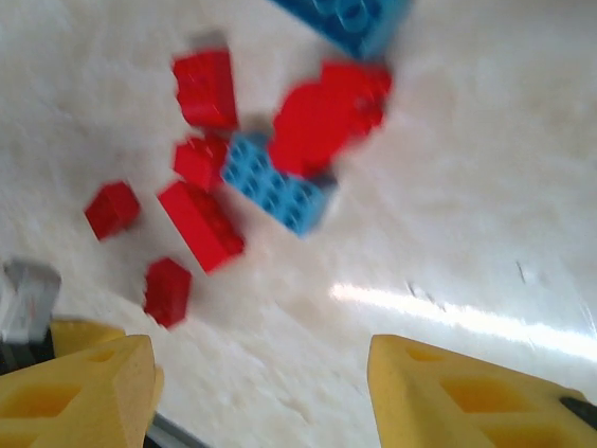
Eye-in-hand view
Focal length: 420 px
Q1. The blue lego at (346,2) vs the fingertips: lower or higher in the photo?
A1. higher

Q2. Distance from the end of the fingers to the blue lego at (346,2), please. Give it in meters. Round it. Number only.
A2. 0.15

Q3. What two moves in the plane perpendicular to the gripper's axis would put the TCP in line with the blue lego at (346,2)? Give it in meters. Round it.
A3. 0.04 to the right, then 0.07 up

